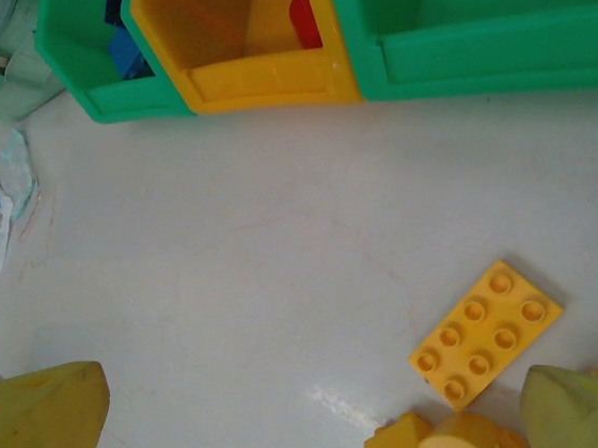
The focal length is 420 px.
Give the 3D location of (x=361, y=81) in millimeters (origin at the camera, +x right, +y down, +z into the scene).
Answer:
(28, -64, 188)

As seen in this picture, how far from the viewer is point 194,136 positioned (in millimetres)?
314

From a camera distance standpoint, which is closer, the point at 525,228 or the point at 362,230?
the point at 525,228

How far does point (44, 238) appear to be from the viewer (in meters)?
0.444

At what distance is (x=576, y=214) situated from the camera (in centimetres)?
16.8

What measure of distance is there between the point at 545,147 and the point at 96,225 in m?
0.358

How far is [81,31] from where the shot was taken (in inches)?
12.44

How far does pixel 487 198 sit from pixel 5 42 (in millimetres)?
397

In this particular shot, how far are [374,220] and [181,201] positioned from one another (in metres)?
0.160

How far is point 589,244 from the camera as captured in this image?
0.164 metres

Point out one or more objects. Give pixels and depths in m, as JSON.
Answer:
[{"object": "flat yellow lego", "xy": [486, 335], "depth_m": 0.175}]

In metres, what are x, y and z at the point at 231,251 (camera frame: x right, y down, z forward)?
(-0.045, 0.018, 0.281)

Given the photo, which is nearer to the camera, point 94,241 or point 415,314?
point 415,314

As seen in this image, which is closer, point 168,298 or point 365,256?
point 365,256

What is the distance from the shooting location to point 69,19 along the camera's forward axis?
0.310 meters

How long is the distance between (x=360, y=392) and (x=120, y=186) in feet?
0.879

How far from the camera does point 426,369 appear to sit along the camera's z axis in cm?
18.7

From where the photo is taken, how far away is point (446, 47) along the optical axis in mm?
161
